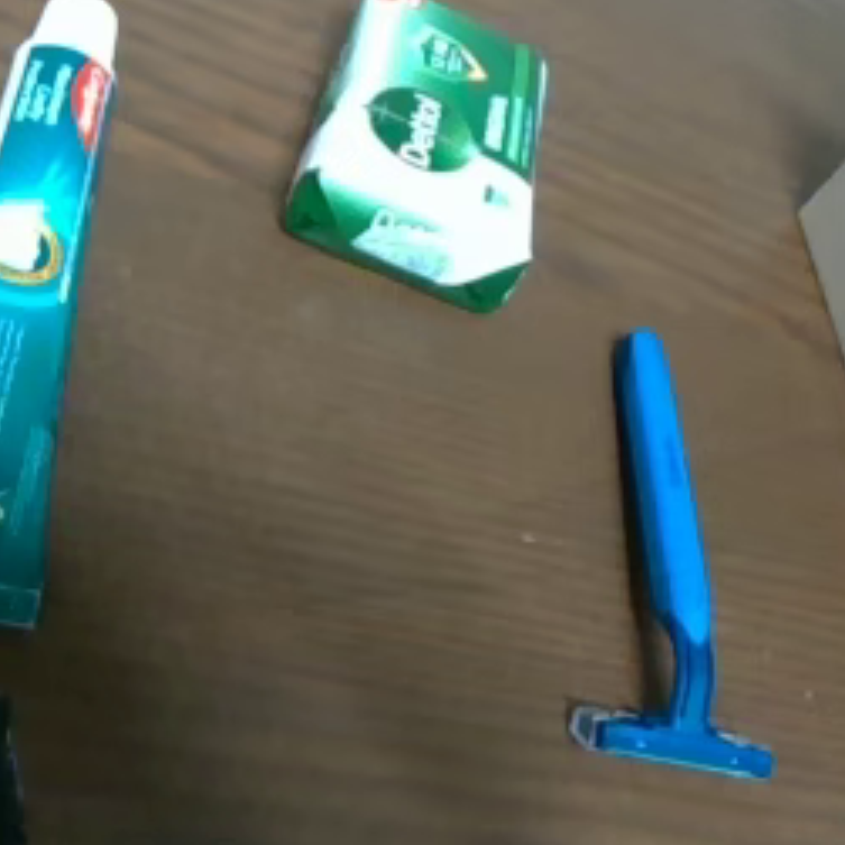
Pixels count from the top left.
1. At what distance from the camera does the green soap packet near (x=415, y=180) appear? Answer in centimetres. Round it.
26 centimetres.
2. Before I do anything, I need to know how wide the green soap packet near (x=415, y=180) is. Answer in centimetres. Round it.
5 centimetres.
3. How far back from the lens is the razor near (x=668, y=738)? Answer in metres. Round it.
0.22 metres.
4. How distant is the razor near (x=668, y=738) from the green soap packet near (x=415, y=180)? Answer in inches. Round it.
5 inches.
